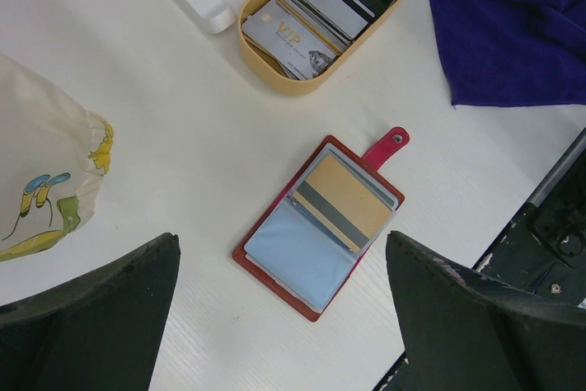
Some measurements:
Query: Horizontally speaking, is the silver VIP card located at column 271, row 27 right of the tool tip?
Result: no
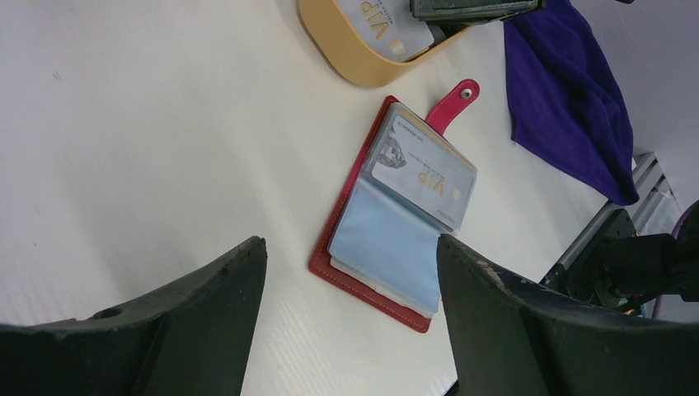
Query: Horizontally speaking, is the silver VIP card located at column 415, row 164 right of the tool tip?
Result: yes
